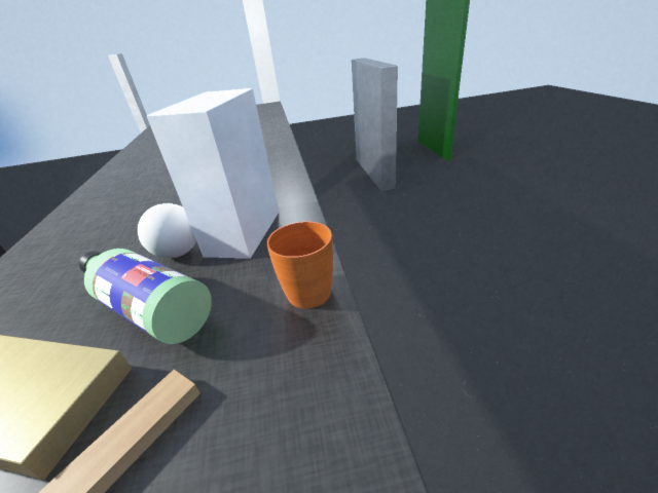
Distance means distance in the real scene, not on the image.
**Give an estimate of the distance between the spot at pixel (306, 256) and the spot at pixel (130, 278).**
0.178m

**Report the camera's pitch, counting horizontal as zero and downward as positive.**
35°

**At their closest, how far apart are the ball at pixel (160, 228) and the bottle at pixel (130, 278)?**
0.022m

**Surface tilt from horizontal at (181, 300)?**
90°

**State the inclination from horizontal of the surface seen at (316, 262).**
88°

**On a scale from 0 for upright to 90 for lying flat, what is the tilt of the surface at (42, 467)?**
0°

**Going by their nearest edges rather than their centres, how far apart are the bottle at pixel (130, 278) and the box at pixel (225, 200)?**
0.064m

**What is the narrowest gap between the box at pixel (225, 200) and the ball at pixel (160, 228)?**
0.006m

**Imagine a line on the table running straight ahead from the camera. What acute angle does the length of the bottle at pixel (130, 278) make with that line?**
54°

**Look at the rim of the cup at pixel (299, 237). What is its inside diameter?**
0.063m

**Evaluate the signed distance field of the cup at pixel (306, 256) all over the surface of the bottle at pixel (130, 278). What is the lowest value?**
0.071m

